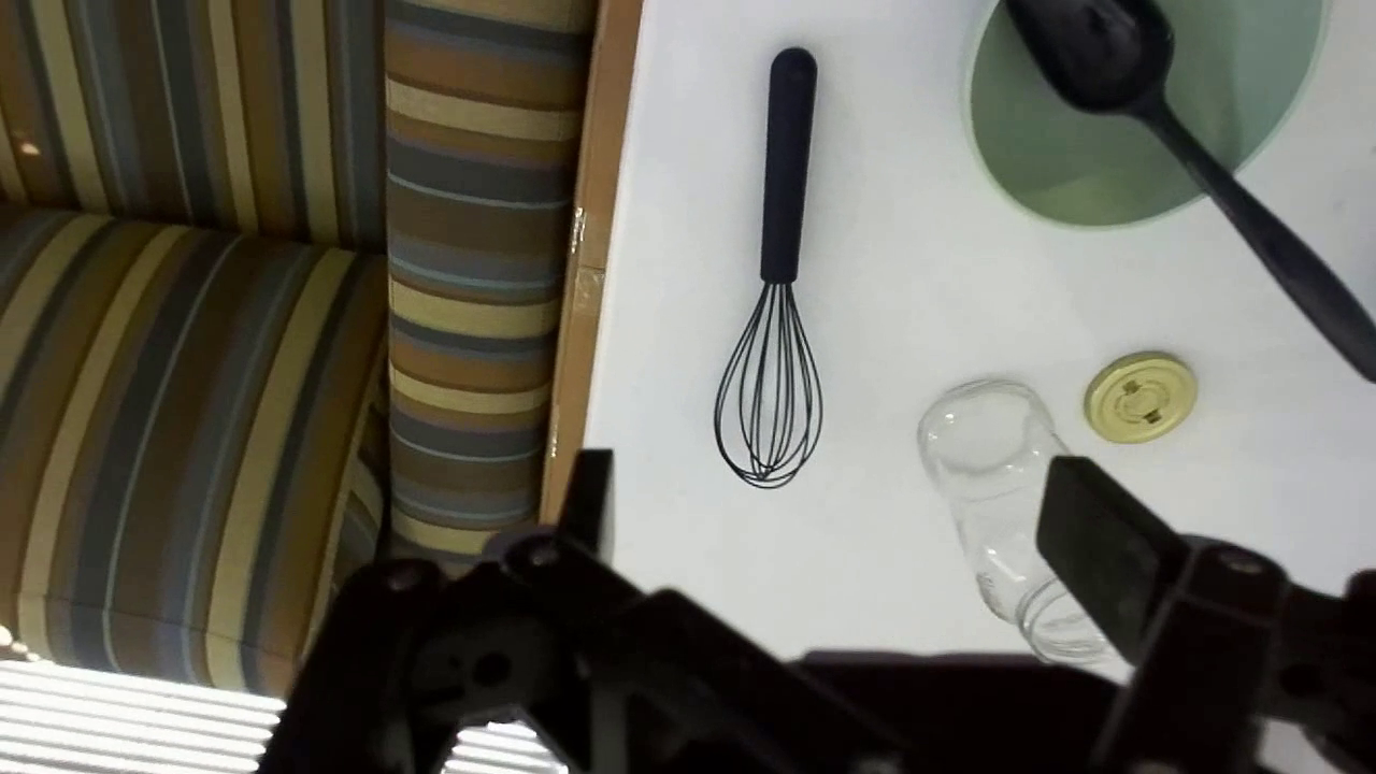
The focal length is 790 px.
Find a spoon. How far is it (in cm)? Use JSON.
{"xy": [1101, 41], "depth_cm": 36.1}
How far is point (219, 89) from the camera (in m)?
0.663
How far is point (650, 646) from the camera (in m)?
0.088
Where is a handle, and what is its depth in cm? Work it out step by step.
Pixel: (796, 66)
Edges: (774, 281), (796, 47)
Span in pixels = sqrt((796 - 774)^2 + (281 - 47)^2) = 235 px
Real span ≈ 12.7 cm
Depth = focal length * real span / span in pixels = 790 * 12.7 / 235 = 42.7 cm
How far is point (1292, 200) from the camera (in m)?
0.451
